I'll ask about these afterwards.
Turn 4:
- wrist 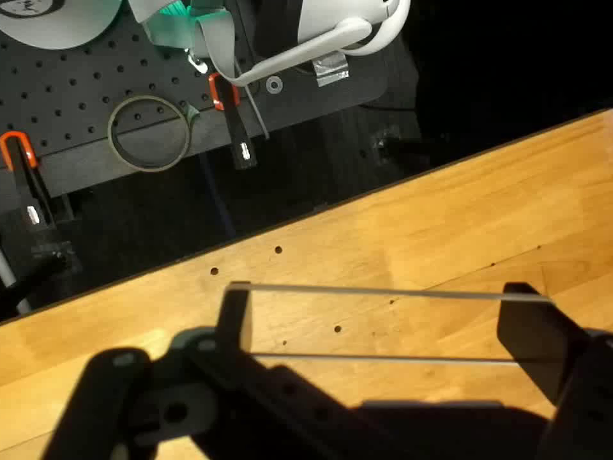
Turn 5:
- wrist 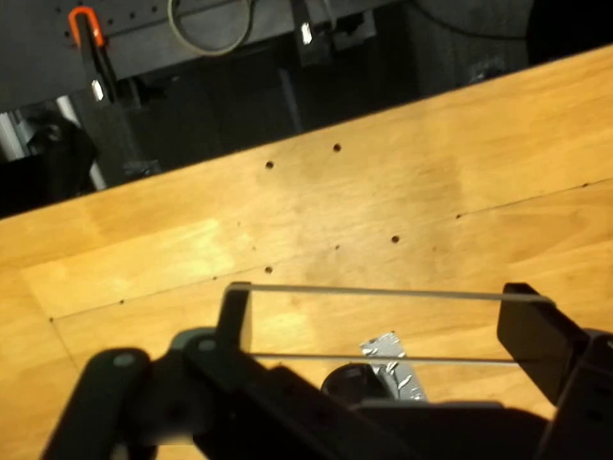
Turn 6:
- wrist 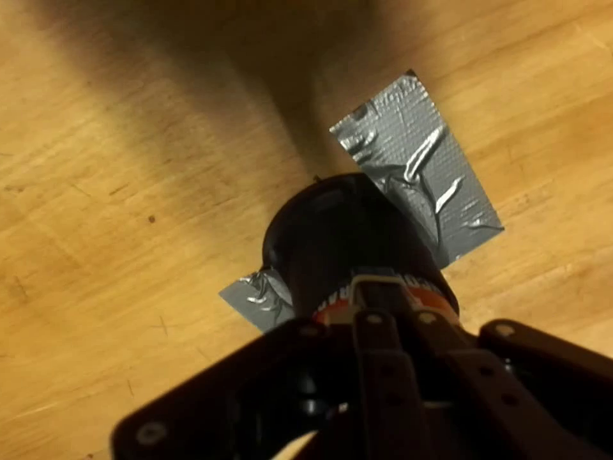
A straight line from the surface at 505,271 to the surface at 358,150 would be 14.8 cm long.
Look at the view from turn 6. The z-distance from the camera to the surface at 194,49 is 20.3 cm.
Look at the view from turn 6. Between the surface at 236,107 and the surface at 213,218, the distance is 6.6 cm.
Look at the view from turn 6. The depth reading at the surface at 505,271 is 31.9 cm.
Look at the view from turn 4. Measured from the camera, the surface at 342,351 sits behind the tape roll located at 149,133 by 8.5 cm.
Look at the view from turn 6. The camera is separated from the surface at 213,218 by 25.9 cm.
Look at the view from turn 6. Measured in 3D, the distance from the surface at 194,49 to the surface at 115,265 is 13.4 cm.
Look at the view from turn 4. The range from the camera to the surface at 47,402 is 55.1 cm.
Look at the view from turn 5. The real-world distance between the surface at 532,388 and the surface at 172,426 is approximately 64.1 cm.
